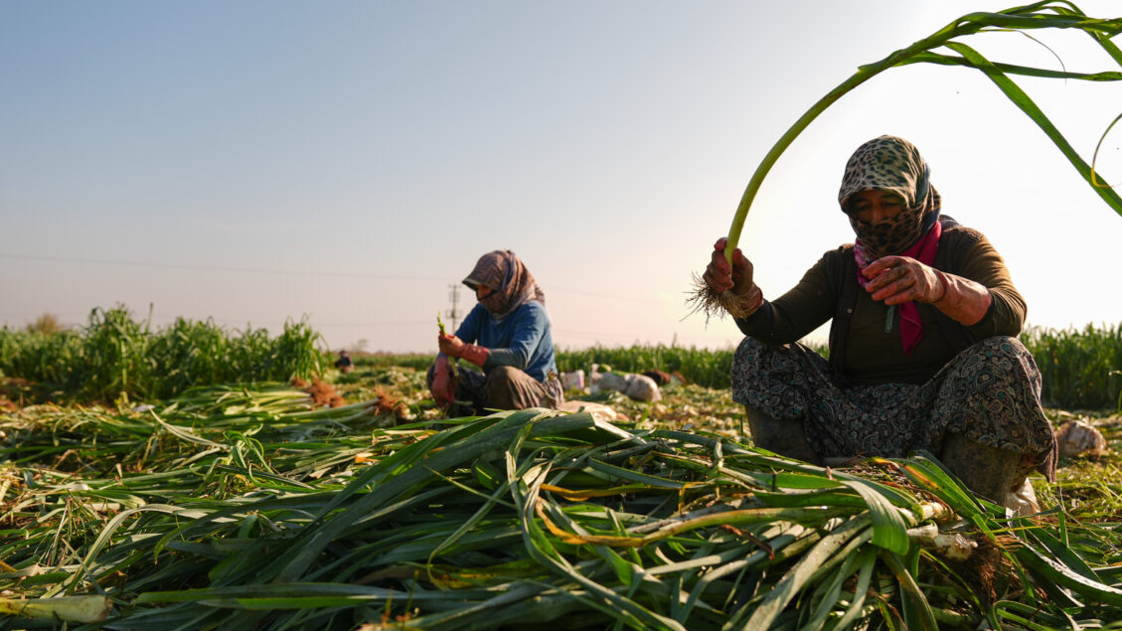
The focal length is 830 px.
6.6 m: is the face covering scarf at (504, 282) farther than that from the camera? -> No.
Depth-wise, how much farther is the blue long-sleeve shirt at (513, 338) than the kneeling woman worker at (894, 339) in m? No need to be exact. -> ~1.1 m.
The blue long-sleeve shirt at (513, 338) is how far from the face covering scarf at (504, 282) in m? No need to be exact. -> ~0.2 m.
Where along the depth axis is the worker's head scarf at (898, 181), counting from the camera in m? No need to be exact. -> ~1.6 m.
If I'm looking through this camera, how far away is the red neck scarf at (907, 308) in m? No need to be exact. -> ~1.7 m.
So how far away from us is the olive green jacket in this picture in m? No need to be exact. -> ~1.8 m.
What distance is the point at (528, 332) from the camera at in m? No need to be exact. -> ~2.9 m.
